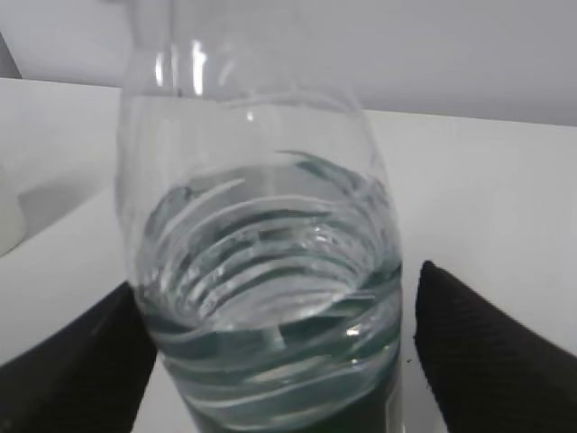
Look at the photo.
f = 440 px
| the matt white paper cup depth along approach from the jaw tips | 171 mm |
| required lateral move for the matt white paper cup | Left |
